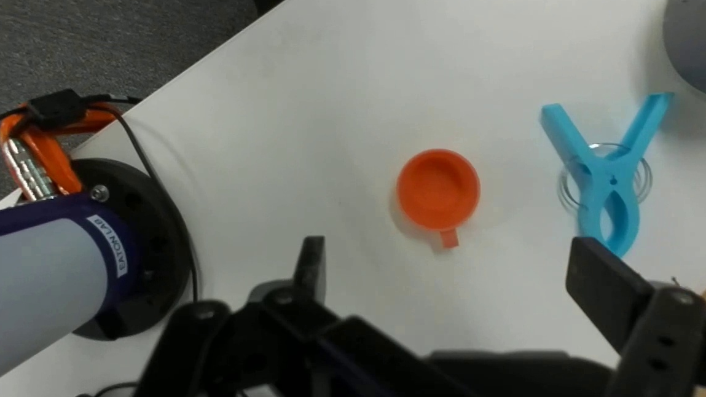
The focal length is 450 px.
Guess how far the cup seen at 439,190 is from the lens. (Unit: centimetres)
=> 34.3 cm
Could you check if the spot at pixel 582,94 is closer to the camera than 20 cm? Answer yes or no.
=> no
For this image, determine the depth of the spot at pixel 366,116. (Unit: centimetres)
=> 34.5 cm
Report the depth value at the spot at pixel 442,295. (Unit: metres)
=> 0.366 m
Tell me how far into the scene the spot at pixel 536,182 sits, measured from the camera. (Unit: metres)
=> 0.340 m
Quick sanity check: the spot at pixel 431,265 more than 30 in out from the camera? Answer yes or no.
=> no
